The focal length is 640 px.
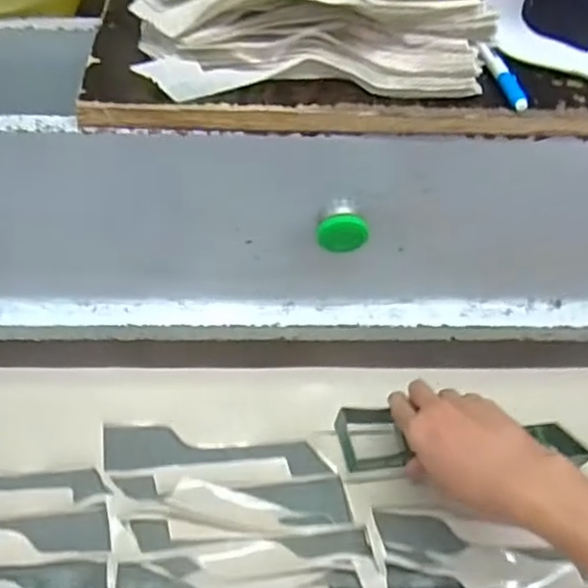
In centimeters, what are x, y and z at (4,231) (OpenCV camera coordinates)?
(-34.6, -7.4, 74.7)

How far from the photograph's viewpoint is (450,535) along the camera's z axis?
57.6 cm

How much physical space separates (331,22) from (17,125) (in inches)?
8.45

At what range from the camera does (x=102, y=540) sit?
0.541m

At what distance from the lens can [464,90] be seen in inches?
16.50

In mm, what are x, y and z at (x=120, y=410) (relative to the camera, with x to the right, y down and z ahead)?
(-167, 112, 606)

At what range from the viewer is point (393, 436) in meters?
0.556

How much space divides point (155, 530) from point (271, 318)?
21.1cm

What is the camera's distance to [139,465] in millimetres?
584

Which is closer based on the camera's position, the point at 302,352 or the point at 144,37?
the point at 144,37

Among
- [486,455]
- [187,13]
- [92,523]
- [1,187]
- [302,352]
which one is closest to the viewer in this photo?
[187,13]

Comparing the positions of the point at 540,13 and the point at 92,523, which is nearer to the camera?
the point at 540,13

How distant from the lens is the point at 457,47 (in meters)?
0.401

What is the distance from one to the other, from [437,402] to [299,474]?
15.5 centimetres

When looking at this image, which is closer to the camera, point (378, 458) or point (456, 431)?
point (456, 431)

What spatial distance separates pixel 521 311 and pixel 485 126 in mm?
230

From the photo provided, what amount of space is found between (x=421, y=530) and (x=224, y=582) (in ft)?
0.589

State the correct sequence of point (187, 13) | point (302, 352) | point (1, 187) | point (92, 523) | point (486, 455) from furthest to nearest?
point (1, 187) > point (302, 352) > point (92, 523) > point (486, 455) > point (187, 13)

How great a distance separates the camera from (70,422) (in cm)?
60.3

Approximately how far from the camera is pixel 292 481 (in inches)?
23.08

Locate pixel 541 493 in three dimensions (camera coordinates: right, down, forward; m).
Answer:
(0.160, 0.129, 0.420)

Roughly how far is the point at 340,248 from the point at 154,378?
248 millimetres

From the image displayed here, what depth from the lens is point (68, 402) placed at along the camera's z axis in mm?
610
